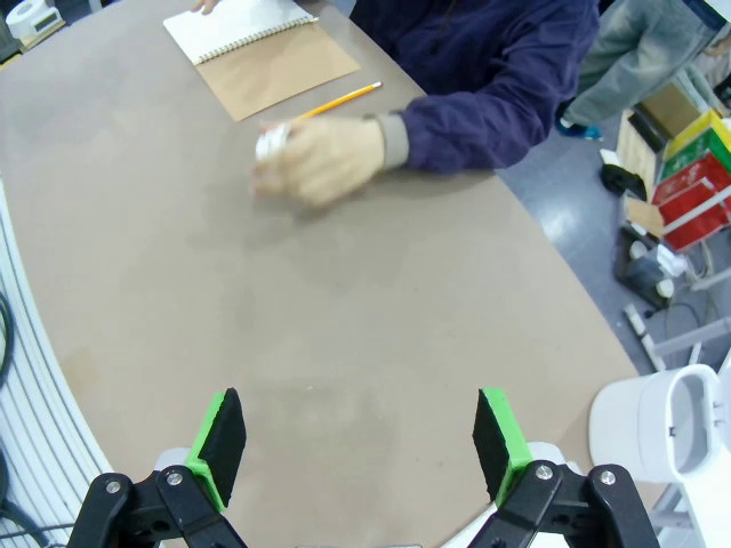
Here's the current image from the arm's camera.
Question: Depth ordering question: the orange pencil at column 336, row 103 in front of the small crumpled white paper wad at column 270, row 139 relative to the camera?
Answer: No.

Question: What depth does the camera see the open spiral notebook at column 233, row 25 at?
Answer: ~0.543m.

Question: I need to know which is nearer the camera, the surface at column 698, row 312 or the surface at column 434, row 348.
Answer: The surface at column 434, row 348.

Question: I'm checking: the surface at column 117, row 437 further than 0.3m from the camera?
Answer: Yes.

